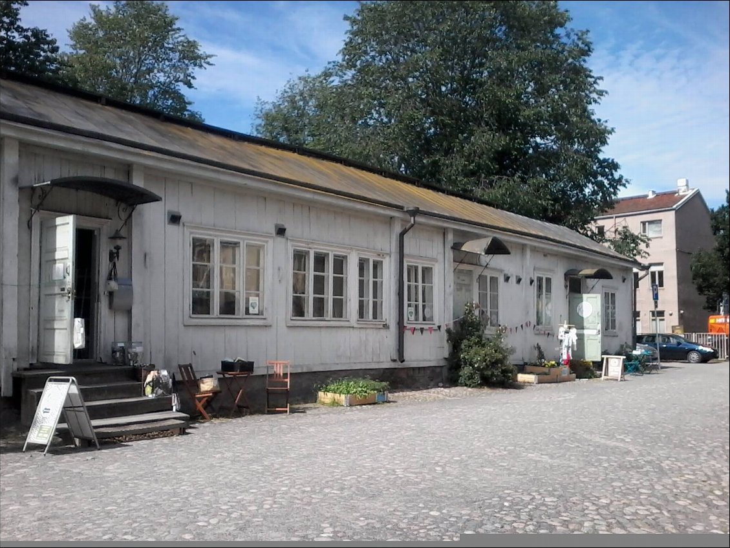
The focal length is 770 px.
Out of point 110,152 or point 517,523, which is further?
point 110,152

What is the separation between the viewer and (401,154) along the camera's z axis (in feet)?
109

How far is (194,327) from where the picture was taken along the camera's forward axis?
11.2m

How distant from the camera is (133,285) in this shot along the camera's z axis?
10296 mm

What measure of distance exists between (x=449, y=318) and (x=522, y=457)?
8740mm

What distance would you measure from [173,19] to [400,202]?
1911 centimetres

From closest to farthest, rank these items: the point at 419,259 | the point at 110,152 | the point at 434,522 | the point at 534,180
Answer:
the point at 434,522, the point at 110,152, the point at 419,259, the point at 534,180

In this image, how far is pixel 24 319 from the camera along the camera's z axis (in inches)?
358

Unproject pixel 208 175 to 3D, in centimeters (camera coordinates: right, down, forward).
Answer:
(-223, -141, 1102)

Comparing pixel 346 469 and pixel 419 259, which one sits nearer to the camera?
pixel 346 469

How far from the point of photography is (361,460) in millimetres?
7582

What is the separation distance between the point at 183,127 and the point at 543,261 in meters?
11.0

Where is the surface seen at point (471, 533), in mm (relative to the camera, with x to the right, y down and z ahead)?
(710, 1736, 5188)

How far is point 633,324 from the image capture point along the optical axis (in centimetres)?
2685

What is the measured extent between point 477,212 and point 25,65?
1359cm

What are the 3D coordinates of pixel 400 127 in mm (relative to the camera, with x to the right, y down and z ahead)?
(1490, -6152, 32469)

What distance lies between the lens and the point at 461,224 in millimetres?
16751

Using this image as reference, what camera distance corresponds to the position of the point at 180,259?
36.1ft

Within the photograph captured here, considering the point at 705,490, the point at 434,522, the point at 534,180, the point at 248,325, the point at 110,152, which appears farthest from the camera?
the point at 534,180

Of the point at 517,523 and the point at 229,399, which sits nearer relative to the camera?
the point at 517,523

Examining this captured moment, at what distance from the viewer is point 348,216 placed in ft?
46.0

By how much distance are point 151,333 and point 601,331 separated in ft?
52.0

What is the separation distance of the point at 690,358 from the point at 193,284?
1039 inches
